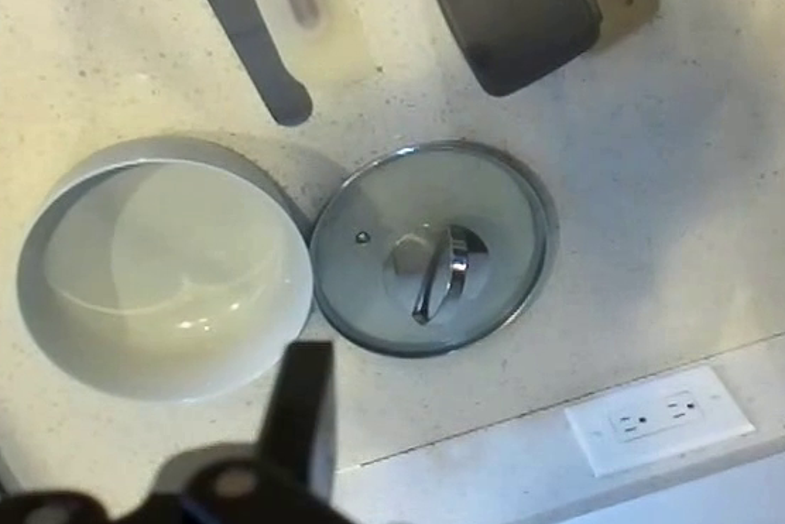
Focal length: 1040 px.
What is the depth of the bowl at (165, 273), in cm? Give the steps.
Actual span ≈ 17.9 cm
Opposite edges: (17, 269), (311, 269)
Span in pixels = 311 - 17 = 294 px
Distance = focal length * actual span / span in pixels = 1040 * 17.9 / 294 = 63.3 cm
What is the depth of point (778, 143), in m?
0.740
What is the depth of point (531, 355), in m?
0.805
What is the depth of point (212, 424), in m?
0.772
